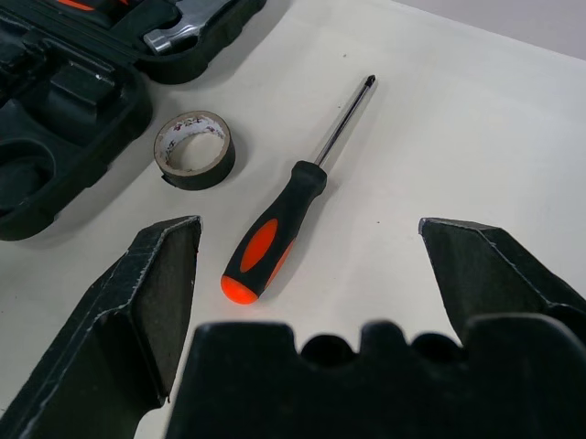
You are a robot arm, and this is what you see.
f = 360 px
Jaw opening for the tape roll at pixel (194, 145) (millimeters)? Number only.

48

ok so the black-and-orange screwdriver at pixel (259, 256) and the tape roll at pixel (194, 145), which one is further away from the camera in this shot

tape roll

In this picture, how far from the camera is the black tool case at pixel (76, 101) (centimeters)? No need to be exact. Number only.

25

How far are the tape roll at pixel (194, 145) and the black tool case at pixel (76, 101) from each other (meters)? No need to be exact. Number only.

0.09

